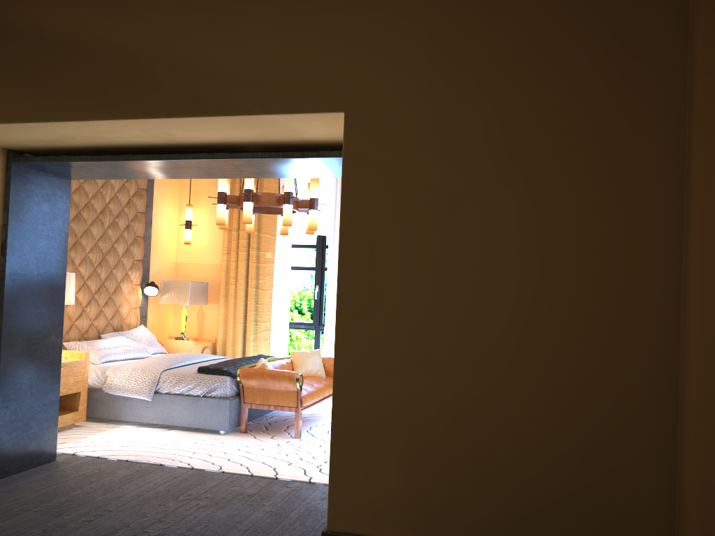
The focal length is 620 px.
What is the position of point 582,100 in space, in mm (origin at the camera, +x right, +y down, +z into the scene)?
(994, -799, 2733)

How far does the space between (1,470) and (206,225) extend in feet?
15.7

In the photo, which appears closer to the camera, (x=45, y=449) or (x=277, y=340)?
(x=45, y=449)

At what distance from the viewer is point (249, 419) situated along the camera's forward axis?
19.8 feet

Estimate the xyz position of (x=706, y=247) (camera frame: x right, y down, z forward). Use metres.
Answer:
(1.31, -0.13, 2.31)

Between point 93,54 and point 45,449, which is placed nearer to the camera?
point 93,54

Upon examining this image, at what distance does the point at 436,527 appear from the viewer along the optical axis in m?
2.82

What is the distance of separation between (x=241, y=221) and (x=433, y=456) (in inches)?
228

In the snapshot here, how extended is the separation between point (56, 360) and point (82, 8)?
8.25ft

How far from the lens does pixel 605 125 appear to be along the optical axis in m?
2.71

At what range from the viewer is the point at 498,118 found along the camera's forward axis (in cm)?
282

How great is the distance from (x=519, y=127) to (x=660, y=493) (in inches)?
66.5

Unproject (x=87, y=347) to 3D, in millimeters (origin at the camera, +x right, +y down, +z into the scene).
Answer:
(-2760, 685, 6332)

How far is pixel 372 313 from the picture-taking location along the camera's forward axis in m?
2.93

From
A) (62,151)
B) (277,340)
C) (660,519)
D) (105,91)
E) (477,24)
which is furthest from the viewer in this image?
(277,340)

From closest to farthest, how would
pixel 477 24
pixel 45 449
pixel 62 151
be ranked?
pixel 477 24 → pixel 62 151 → pixel 45 449

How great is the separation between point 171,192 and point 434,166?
6231 millimetres

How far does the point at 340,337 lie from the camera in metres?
2.96

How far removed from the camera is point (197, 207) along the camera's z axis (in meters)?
8.49

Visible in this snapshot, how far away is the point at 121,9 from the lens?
3.32 meters

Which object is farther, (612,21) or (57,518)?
(57,518)

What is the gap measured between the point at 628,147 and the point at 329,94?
1.39 m

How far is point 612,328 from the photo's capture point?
2.67 metres
